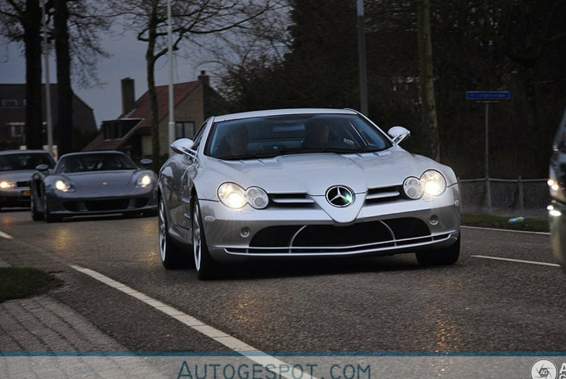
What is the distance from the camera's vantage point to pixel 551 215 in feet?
16.7

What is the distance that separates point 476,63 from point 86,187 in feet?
42.5

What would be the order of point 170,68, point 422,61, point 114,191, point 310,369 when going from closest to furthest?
1. point 310,369
2. point 114,191
3. point 422,61
4. point 170,68

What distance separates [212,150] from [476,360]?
207 inches

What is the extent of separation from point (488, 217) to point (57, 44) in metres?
22.5

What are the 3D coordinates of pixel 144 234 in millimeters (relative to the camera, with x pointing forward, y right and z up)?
(16193, -1971, -638)

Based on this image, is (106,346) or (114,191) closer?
(106,346)

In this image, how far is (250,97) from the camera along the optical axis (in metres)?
31.6

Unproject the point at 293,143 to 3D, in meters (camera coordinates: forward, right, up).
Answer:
(10.15, 0.09, 0.41)

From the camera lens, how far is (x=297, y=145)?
399 inches

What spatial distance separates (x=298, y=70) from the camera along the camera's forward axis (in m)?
31.1

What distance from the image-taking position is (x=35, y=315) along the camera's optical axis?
807cm

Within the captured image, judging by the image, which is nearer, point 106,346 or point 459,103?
point 106,346

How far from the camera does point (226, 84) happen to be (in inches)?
1272

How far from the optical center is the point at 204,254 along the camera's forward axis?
9.20 m

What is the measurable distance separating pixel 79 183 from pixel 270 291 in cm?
1331

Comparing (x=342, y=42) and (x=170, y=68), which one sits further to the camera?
(x=170, y=68)

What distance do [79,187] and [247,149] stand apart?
1151 centimetres

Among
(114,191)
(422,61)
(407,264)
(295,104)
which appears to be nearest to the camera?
(407,264)

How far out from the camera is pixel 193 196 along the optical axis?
962cm

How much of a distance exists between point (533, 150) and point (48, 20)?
82.6ft

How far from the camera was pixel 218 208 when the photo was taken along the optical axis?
9021 mm

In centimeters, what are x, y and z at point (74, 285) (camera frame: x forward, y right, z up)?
(989, -181, -83)
